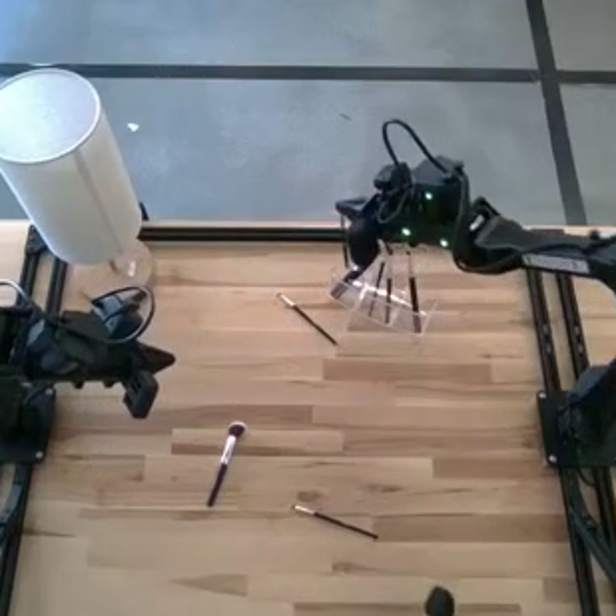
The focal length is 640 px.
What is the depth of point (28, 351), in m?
0.705
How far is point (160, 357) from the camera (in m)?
0.857
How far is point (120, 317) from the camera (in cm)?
77.2
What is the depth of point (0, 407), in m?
0.903
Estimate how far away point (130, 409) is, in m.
0.777
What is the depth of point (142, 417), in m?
0.784
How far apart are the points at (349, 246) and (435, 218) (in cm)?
12.5
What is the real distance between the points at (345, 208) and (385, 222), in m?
0.080
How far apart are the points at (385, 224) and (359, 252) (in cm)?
6.6
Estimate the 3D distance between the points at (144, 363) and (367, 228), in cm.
36.3
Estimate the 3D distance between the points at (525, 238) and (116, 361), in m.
0.542
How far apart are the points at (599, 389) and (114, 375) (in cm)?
66.0
